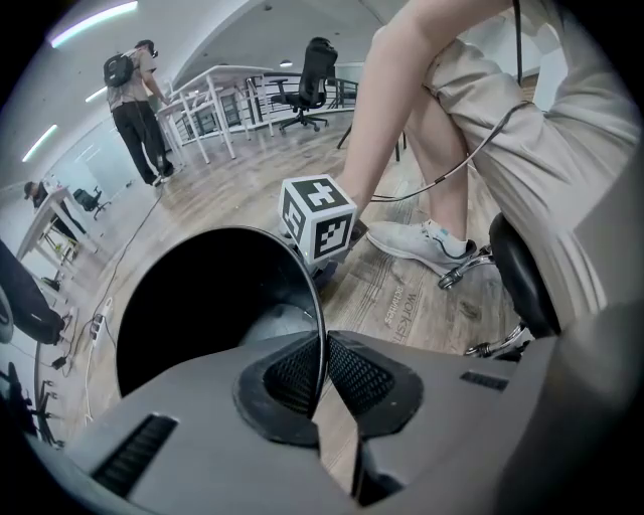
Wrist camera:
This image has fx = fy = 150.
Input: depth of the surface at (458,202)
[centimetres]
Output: It's about 26.5cm away.
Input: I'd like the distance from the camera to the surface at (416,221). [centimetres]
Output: The surface at (416,221) sits about 50.4cm away.
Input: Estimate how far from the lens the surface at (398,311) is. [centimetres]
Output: 33.0cm.
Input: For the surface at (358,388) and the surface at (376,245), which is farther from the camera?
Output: Probably the surface at (376,245).
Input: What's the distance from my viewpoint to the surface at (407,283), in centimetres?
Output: Somewhere near 37.1cm.
